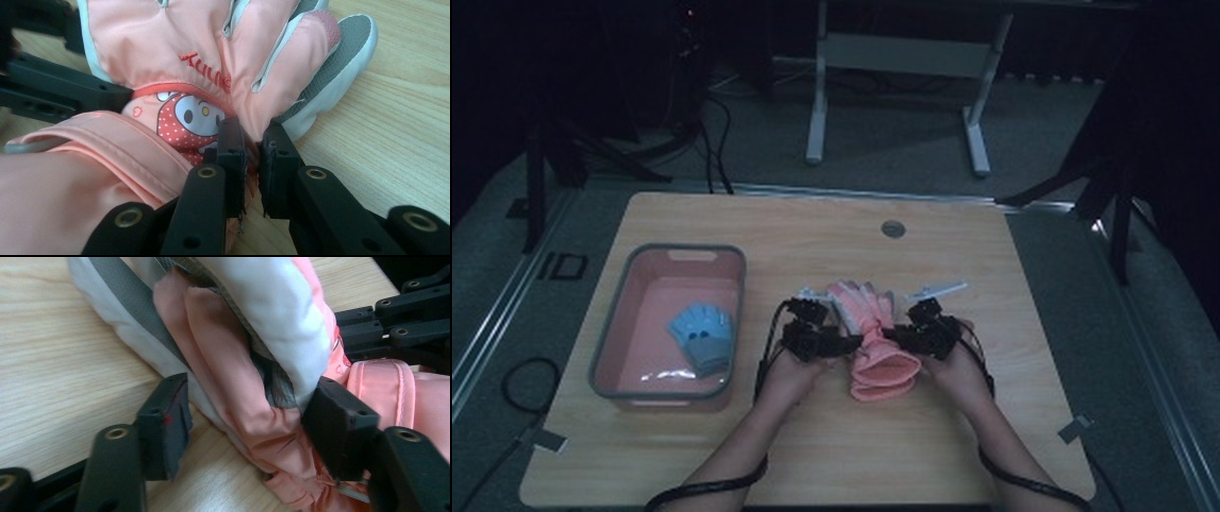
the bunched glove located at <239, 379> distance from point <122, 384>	6.2 centimeters
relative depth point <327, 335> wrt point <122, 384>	-2.8 centimeters
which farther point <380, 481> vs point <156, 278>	point <156, 278>
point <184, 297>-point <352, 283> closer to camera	point <184, 297>
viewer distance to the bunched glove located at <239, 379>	8.5 centimeters
